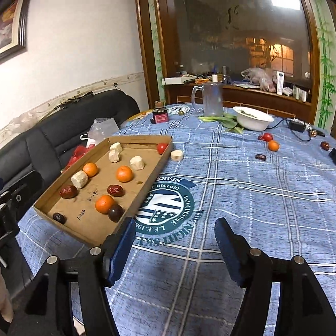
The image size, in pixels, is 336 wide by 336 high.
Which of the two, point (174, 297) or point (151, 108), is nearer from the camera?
point (174, 297)

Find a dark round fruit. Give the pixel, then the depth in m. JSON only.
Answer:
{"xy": [115, 212], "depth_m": 0.229}

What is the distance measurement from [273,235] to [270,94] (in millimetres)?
987

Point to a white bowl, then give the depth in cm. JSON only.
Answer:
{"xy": [253, 118], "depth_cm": 42.5}

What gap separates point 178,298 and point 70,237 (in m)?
0.196

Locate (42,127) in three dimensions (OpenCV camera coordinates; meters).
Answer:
(-0.920, -0.311, 0.861)

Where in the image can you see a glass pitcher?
(211, 99)

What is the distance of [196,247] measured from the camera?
0.188 m

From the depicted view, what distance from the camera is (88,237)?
213mm

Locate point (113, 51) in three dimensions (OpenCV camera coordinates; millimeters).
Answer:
(-573, -1214, 1253)

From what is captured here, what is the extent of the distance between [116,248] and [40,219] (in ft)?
0.958

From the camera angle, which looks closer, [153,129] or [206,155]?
[206,155]

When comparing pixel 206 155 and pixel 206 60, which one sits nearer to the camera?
pixel 206 155

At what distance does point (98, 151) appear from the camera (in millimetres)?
415

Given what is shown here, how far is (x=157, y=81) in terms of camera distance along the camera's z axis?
5.014 ft

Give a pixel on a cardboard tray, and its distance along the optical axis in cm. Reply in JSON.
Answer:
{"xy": [151, 178], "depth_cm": 28.4}

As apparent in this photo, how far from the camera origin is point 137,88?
1.643 m

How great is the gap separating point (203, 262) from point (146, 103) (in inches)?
73.23

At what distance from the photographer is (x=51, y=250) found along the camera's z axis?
0.593 ft

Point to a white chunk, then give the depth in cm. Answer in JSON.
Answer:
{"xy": [177, 155], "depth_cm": 36.0}

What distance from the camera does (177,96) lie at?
1311 millimetres

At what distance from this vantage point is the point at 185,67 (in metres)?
1.306

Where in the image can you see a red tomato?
[162,148]
